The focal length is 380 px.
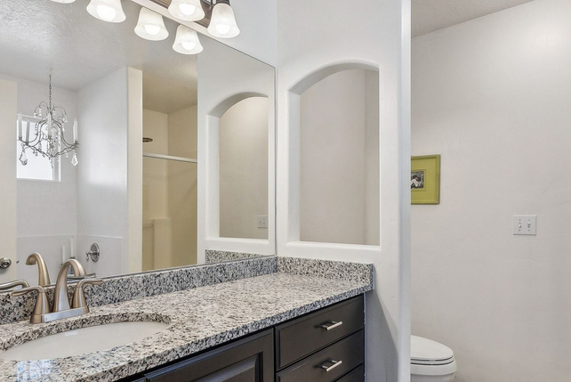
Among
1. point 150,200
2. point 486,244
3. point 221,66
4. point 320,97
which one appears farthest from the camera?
point 320,97

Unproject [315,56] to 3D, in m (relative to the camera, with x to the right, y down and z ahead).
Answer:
(0.15, -0.67, 1.95)

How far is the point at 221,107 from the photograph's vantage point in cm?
191

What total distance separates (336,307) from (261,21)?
1509 millimetres

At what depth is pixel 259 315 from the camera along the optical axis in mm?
1157

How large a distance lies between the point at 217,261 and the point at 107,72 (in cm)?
92

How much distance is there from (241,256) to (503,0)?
2063 mm

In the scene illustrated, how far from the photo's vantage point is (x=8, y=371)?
772 mm

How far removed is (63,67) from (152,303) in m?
0.87

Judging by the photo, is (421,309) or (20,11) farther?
(421,309)

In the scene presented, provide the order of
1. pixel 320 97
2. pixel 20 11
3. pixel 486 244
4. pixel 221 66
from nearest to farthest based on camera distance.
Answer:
1. pixel 20 11
2. pixel 221 66
3. pixel 486 244
4. pixel 320 97

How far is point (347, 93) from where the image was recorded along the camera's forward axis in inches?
113

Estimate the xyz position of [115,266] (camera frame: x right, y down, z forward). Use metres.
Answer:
(-0.62, 0.28, 1.39)

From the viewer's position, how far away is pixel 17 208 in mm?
1209

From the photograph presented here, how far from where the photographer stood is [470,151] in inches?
92.9

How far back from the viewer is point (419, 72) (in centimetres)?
262

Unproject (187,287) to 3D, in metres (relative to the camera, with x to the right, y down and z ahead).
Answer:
(-0.42, 0.41, 1.60)

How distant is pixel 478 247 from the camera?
7.48ft

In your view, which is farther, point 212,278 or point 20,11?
point 212,278

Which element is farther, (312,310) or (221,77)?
(221,77)

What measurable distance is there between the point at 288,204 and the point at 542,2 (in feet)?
6.04

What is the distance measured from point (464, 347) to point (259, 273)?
144 cm

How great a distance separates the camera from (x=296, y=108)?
2112mm
